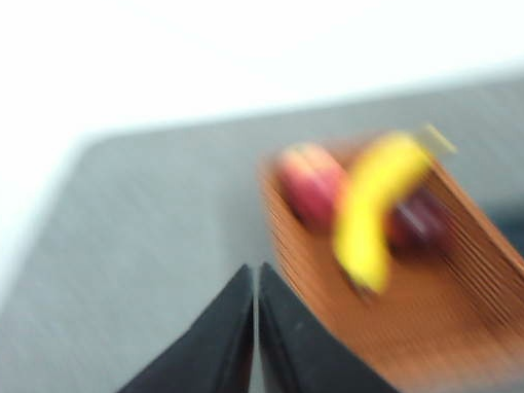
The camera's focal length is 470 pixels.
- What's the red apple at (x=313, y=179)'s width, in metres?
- 0.065 m, roughly.
